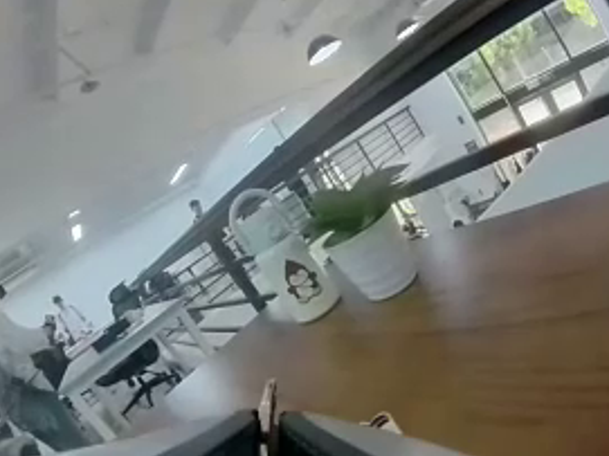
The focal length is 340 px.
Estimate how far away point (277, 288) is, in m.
0.503
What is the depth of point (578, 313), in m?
0.194
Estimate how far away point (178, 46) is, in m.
4.117
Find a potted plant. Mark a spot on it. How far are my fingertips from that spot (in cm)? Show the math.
Where the fingertips would meet: at (252, 404), depth ≈ 10.7 cm
Potted plant: at (365, 243), depth ≈ 38.8 cm
Forward = object depth - fingertip depth = 38.8 - 10.7 = 28.1 cm
Right of the fingertips ≈ 11.4 cm
Down from the fingertips ≈ -5.5 cm
Straight-line distance = √(forward² + right² + down²) = √(28.1² + 11.4² + (-5.5)²) = 30.8 cm
